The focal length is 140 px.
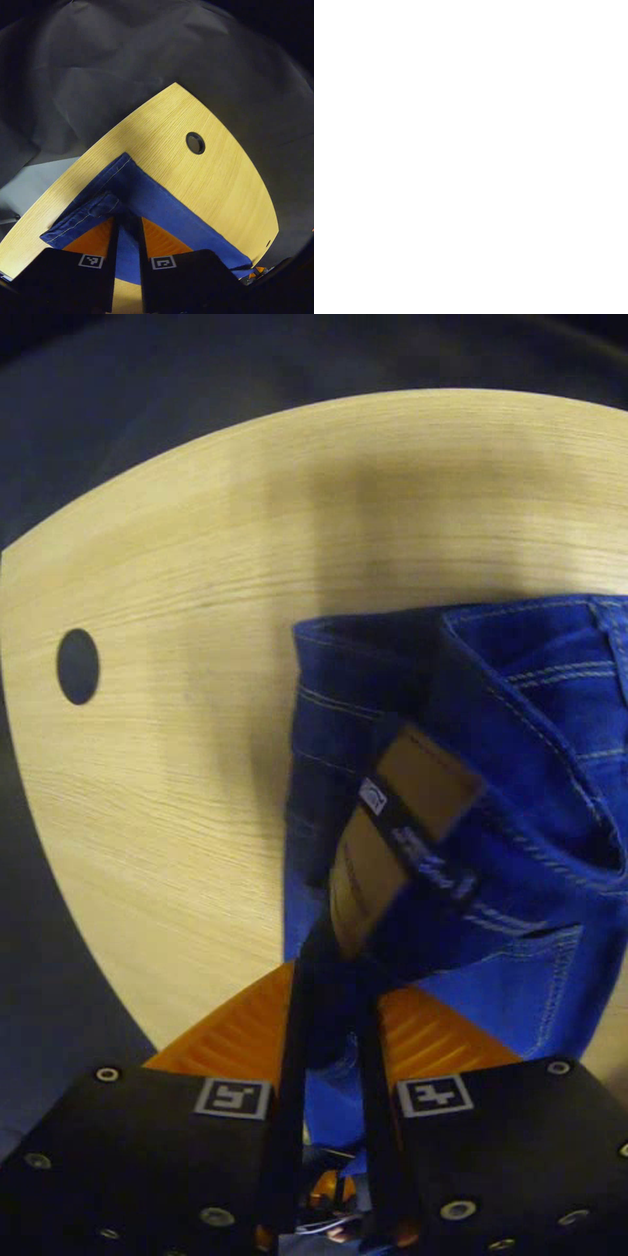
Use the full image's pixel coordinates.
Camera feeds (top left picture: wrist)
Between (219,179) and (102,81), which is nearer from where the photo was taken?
(219,179)

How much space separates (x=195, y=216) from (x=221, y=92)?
37.9cm

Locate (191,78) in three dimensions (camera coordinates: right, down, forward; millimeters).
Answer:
(120, -271, 359)

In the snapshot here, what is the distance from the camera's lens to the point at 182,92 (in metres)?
0.40

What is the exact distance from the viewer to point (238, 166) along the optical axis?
16.39 inches

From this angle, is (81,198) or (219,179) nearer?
(81,198)

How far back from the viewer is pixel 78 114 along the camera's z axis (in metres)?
0.57

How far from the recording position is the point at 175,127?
0.33 m

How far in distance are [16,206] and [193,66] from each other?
1420 mm

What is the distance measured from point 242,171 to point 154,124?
0.35 metres

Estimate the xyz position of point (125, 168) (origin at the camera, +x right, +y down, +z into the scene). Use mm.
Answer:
(-54, 24, 236)

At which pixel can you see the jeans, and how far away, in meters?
(156,209), 0.239 meters

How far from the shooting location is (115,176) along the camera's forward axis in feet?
0.73

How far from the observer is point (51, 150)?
76.4cm

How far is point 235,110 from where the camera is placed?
361 mm

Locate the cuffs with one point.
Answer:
(82, 215)

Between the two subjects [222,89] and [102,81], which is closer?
[222,89]

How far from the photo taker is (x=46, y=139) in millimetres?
656

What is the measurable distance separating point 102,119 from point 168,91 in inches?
15.36
